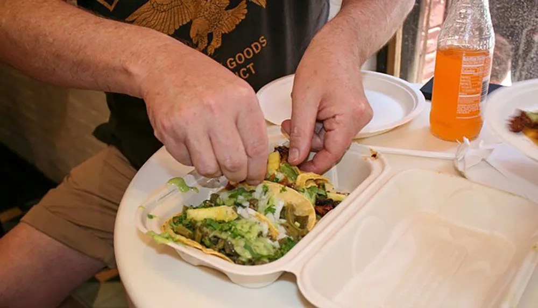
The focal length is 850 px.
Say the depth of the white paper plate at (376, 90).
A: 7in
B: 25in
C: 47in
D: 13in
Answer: C
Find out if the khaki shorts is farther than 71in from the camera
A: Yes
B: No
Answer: B
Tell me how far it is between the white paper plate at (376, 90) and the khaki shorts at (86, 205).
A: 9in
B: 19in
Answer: B
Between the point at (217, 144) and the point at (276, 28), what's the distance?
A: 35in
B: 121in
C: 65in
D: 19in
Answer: D
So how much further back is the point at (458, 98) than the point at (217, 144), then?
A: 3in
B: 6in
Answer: B
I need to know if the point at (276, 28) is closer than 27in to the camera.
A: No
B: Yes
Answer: A
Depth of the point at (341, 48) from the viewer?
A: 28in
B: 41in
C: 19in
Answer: B
